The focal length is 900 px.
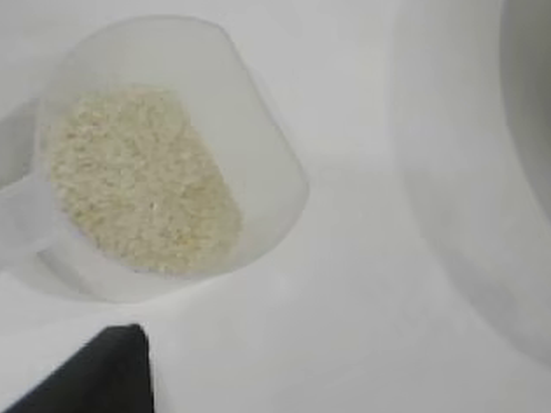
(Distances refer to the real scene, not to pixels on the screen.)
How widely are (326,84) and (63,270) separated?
0.128m

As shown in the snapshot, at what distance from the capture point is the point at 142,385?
12.0 centimetres

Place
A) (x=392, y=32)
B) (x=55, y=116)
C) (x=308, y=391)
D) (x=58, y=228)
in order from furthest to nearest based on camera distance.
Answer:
(x=392, y=32), (x=308, y=391), (x=55, y=116), (x=58, y=228)

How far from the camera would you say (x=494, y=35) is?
0.379m

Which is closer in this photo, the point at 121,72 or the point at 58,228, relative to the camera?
the point at 58,228

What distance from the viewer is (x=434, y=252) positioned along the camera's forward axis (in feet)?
1.121

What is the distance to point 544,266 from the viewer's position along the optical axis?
0.358m

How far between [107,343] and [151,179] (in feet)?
0.511

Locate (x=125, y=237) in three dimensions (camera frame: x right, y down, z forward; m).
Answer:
(-0.042, 0.009, 0.260)

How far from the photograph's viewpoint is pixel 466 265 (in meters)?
0.345

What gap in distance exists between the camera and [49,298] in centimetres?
28.9

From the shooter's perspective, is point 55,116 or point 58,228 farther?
point 55,116

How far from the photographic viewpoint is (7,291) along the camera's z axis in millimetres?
286

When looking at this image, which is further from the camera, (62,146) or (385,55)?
(385,55)

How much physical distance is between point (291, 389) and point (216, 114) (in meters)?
0.104

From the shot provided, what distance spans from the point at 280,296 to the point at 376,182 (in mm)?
59

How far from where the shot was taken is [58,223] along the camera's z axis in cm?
21.1

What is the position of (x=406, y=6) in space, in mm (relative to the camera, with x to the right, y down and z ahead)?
(54, -82, 365)

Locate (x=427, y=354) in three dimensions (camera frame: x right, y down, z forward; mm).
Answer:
(56, 55, 330)

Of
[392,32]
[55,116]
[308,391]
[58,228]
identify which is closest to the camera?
[58,228]

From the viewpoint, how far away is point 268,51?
337 mm

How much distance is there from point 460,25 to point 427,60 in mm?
25

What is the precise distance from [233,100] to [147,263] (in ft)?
0.173
